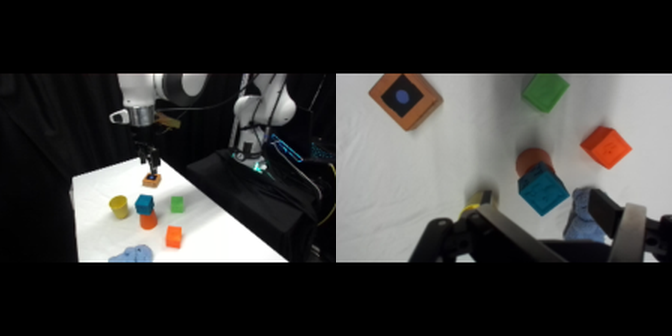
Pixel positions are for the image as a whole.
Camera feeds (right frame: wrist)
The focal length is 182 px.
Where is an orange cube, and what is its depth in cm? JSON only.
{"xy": [605, 147], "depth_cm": 31.9}
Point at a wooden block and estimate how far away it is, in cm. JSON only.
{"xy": [405, 99], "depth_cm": 31.8}
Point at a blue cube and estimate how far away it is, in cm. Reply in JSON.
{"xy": [543, 189], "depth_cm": 26.3}
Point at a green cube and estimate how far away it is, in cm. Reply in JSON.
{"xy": [545, 92], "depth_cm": 29.8}
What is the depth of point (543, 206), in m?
0.27
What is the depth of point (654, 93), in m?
0.35
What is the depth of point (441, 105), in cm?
35.7
